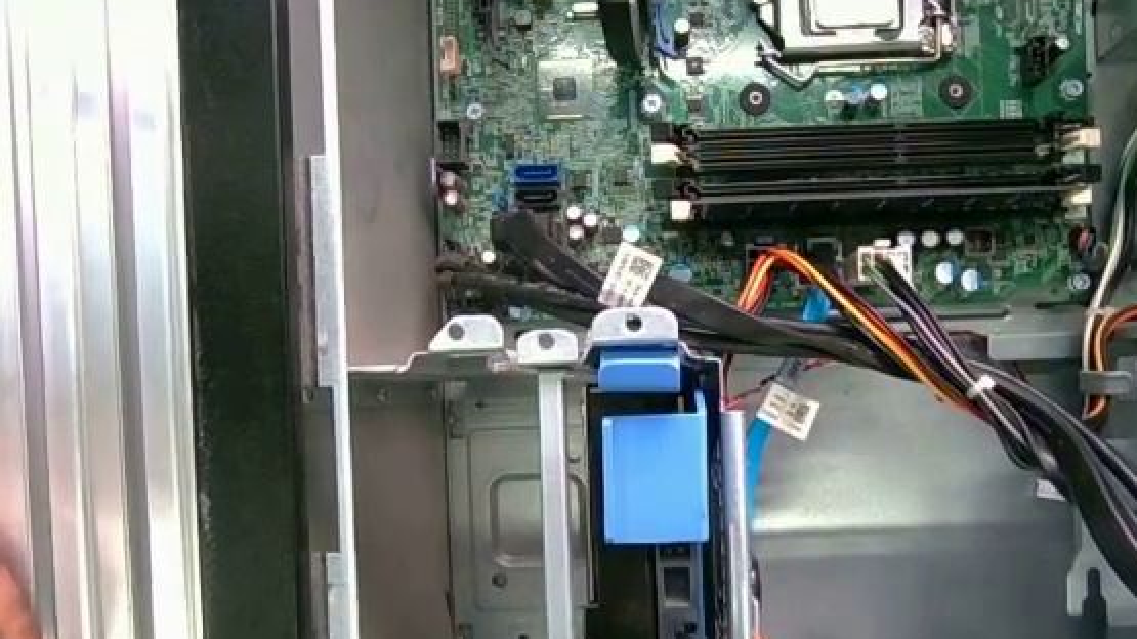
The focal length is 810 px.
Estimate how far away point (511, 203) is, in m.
0.303
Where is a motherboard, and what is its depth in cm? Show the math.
Pixel: (707, 80)
Opposite edges: (437, 101), (1086, 101)
Span in the image = 1086 - 437 = 649 px
Actual span ~ 24.4 cm
Distance = focal length * actual span / span in the image = 810 * 24.4 / 649 = 30.5 cm
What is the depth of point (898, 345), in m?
0.251
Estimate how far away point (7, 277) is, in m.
0.325
